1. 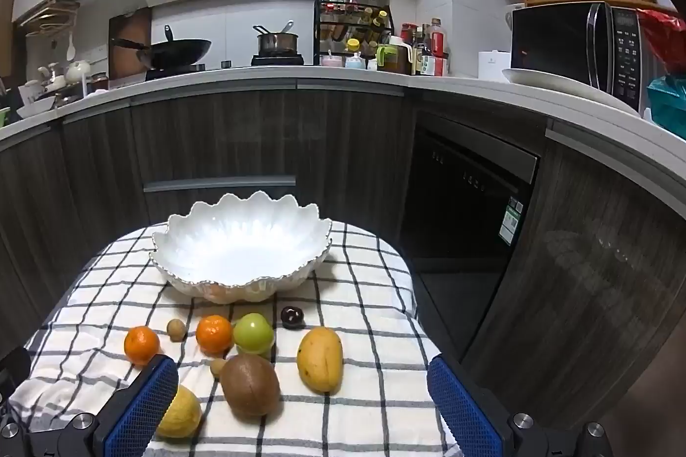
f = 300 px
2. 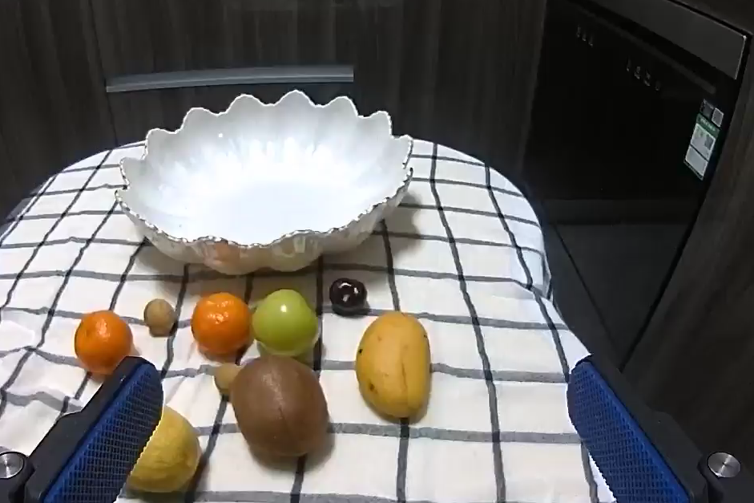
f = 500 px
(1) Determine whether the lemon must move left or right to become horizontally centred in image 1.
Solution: right
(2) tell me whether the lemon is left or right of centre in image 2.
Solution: left
